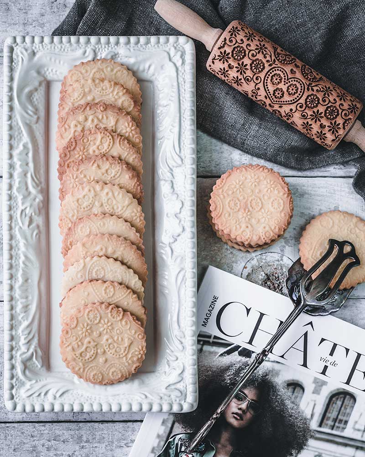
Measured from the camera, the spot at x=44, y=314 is 70.0 centimeters away.
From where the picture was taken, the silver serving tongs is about 70.6 centimeters away.
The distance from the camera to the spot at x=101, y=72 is 69.7 centimeters.
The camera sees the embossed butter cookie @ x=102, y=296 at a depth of 66.8 centimeters.
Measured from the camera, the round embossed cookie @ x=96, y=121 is 68.9 centimeters away.
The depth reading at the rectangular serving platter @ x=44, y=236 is 70.7 centimeters.
